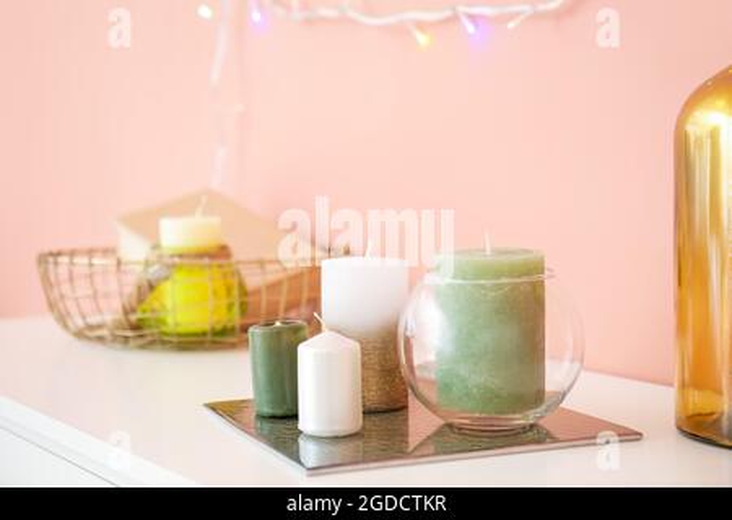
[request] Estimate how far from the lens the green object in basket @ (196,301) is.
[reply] 1.80 m
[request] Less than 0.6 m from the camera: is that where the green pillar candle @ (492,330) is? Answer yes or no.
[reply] no
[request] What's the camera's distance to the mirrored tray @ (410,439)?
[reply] 1.32 m
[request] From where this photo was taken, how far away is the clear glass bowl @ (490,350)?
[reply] 1.30 m
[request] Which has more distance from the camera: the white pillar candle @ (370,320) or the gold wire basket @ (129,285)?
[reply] the gold wire basket
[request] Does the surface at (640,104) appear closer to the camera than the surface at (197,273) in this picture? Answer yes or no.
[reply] yes
